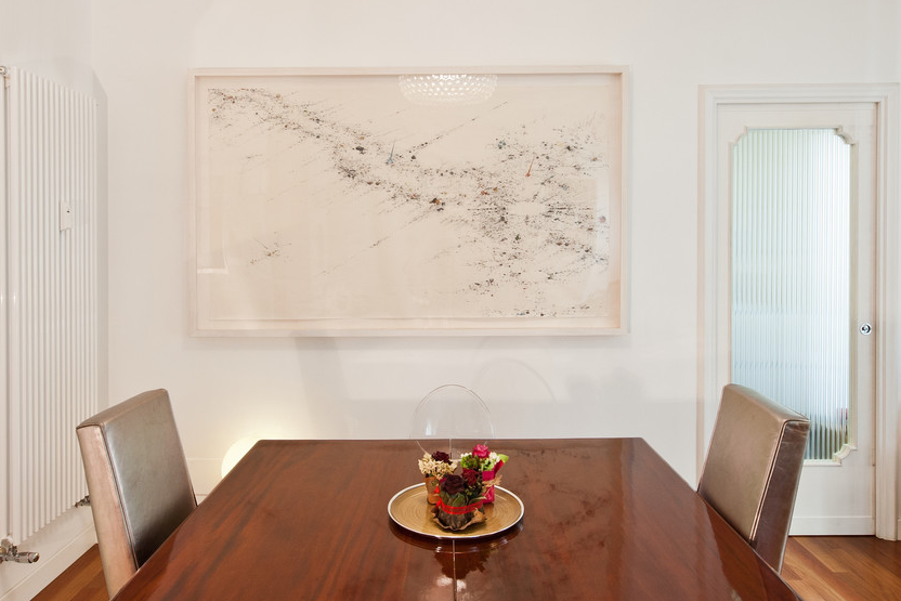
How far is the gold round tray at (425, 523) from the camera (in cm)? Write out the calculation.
Opposite edges: (387, 509), (524, 514)
Physical span ≈ 31.9 cm
Apparent span = √((524 − 387)² + (514 − 509)²) = 137 px
Focal length ≈ 710 px
Distance from the camera = focal length × physical span / apparent span = 710 × 31.9 / 137 = 165.3 cm
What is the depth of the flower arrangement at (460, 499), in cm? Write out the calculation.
Opposite edges: (463, 469), (463, 528)
Physical span ≈ 13.0 cm
Apparent span = 528 − 469 = 59 px
Distance from the camera = focal length × physical span / apparent span = 710 × 13.0 / 59 = 156.4 cm
